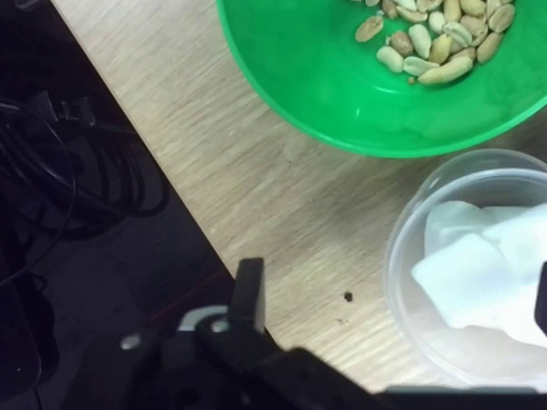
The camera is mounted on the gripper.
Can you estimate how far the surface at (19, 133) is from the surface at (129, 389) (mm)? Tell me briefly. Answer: About 274 mm, straight-line.
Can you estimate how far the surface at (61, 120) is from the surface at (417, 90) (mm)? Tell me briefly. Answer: About 229 mm, straight-line.
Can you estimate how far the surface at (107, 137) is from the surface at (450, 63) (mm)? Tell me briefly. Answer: About 255 mm, straight-line.
